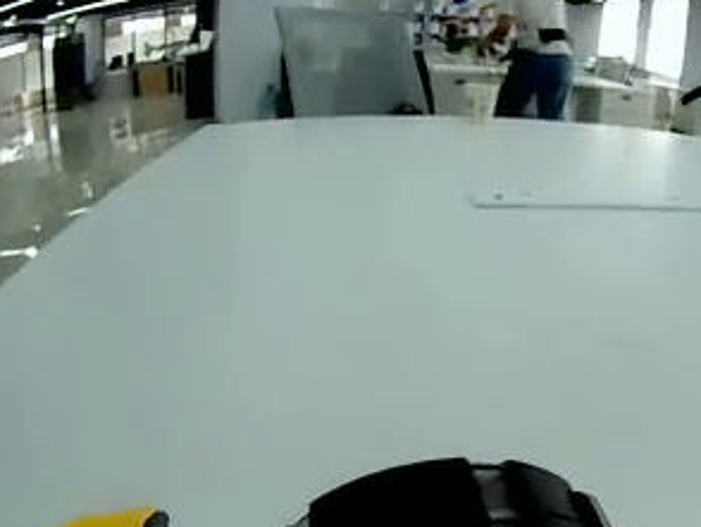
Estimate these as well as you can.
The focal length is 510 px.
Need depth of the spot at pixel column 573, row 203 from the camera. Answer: roughly 536 millimetres
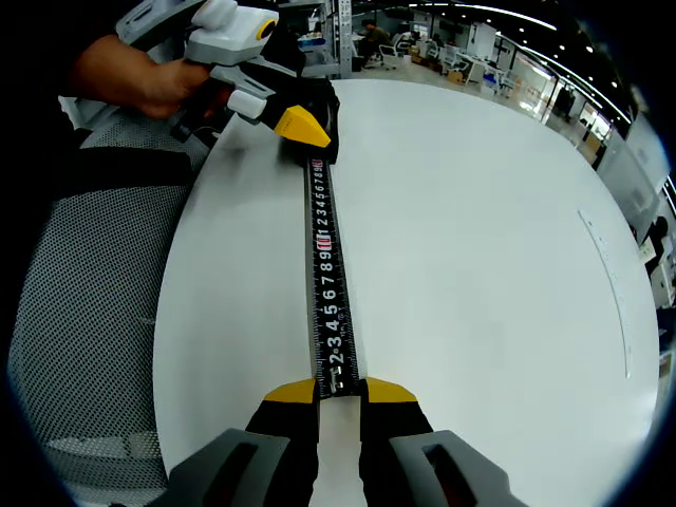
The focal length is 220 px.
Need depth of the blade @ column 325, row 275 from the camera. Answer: roughly 142 millimetres
